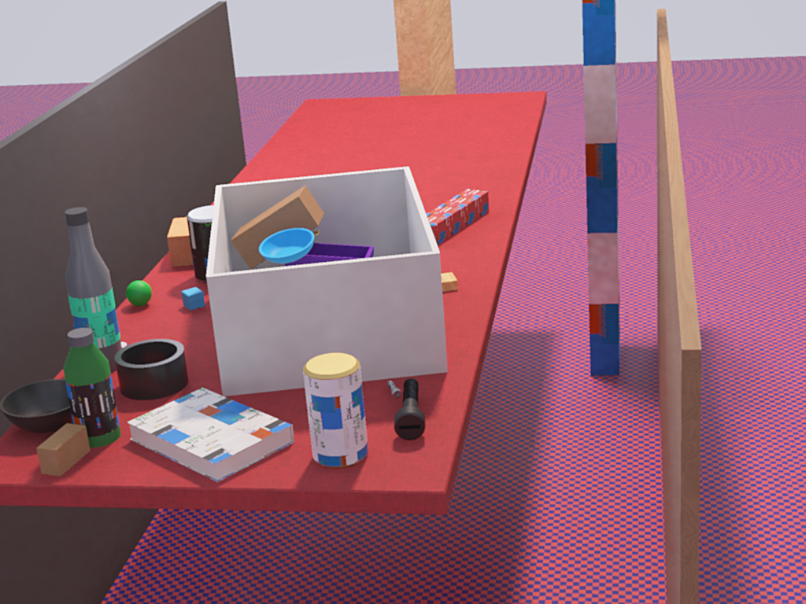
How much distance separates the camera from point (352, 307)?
1.748m

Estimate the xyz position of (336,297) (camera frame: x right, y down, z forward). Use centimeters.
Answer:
(-8.6, -0.6, 174.1)

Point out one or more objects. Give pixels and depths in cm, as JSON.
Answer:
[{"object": "bottle", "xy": [90, 389], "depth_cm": 164.0}, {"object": "box", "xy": [63, 449], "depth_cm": 160.7}]

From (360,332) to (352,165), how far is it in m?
1.024

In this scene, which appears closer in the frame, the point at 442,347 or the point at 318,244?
the point at 442,347

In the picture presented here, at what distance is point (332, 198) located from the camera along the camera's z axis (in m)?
2.100

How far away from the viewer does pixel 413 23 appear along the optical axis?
126.50 inches

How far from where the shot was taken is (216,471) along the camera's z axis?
1564mm

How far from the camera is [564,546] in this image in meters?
2.532

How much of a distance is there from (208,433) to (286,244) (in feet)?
1.326

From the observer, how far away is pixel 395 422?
1616mm

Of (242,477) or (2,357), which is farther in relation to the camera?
(2,357)

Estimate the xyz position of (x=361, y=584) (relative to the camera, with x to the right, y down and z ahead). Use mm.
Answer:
(-76, 518, 2463)

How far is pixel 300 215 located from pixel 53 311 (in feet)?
1.841

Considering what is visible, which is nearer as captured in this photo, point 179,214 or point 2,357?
point 2,357

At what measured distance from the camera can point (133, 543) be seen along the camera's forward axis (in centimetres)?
262.6

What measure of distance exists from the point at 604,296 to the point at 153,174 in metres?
1.070

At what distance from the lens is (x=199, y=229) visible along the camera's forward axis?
213.2 cm
